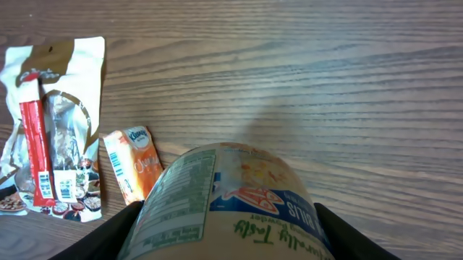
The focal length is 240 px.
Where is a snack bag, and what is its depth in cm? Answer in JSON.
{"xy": [65, 61], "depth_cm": 28.6}
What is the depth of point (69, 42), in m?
0.295
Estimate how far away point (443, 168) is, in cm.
21.7
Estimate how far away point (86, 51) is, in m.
0.285
